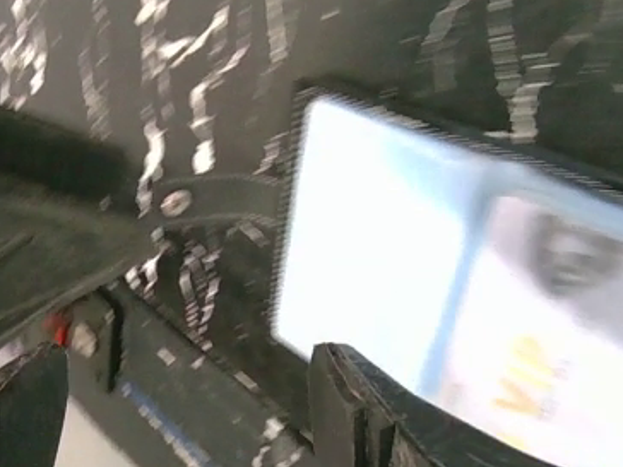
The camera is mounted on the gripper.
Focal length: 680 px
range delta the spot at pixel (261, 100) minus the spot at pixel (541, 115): 6.5 centimeters.
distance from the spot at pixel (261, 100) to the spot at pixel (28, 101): 18.6 centimeters.
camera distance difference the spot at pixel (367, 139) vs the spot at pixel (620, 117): 4.0 centimeters.
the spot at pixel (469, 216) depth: 19.7 centimeters.
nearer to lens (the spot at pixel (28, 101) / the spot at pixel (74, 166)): The spot at pixel (74, 166).
